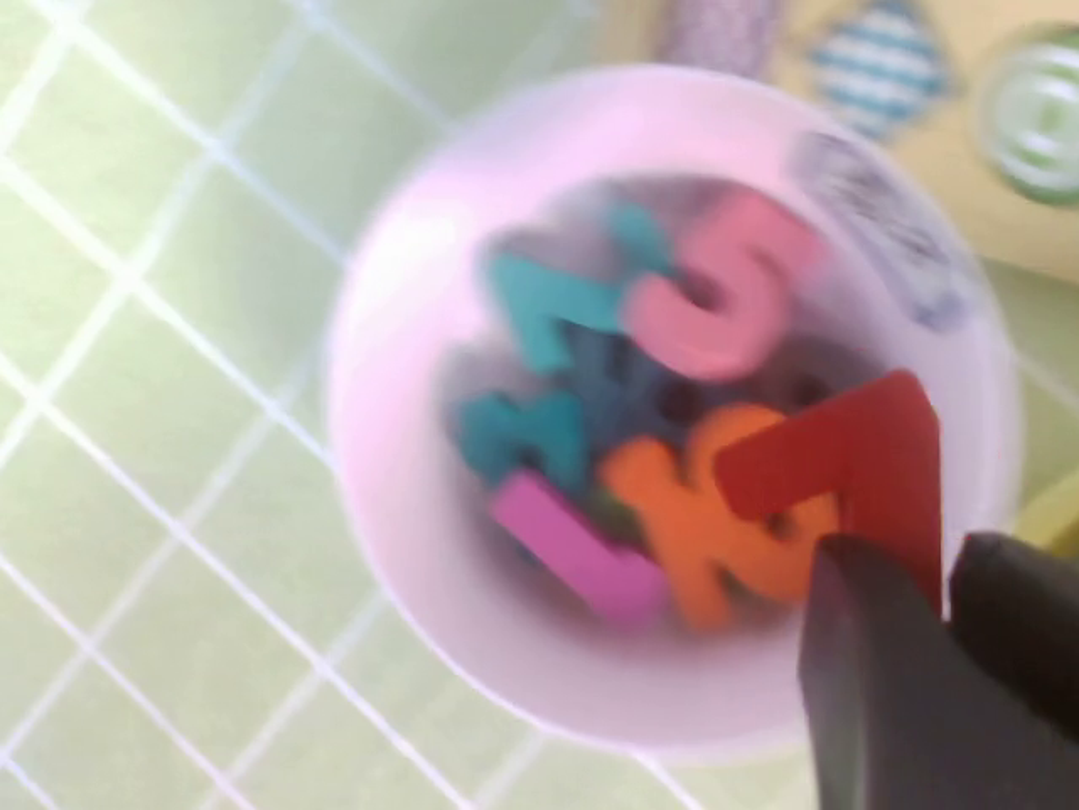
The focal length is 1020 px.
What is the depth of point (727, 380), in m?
0.215
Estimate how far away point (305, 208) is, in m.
0.244
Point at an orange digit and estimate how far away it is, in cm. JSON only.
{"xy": [717, 540], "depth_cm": 20.5}
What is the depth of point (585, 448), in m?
0.221
